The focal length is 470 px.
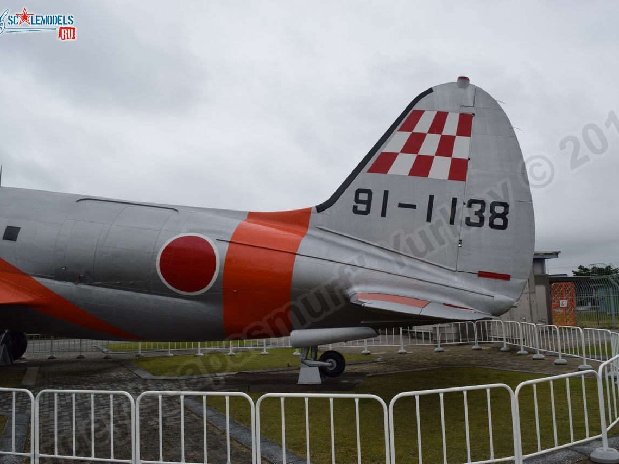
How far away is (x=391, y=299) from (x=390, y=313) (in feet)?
1.44

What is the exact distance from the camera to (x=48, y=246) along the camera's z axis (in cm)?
931

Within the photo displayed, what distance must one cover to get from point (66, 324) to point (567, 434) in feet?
29.2

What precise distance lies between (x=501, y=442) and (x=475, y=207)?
397 cm

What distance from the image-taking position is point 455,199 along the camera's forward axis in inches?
322

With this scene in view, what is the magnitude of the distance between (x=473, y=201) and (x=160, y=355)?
488 inches

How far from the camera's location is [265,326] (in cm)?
848

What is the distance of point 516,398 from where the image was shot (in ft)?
14.8

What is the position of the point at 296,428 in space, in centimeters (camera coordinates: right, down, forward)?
(-18, 275, 652)

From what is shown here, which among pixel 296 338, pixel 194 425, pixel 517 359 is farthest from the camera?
pixel 517 359

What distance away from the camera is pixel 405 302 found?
726 cm

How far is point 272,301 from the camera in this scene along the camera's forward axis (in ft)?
27.0

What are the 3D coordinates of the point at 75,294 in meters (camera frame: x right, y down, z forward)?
(-4.47, 1.19, 9.07)

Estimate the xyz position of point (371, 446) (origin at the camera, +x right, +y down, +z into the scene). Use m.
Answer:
(0.74, 2.58, 5.58)

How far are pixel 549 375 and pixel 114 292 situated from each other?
29.3 feet

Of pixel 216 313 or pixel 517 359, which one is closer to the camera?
pixel 216 313

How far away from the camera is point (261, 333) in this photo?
28.4ft

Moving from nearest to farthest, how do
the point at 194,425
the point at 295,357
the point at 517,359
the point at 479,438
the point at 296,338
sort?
the point at 479,438
the point at 194,425
the point at 296,338
the point at 517,359
the point at 295,357

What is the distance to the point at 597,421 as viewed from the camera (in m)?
6.25

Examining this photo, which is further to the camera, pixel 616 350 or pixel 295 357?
pixel 295 357

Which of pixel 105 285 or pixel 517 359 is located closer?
pixel 105 285

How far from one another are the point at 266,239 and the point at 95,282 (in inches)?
134

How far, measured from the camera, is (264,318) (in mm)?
8359
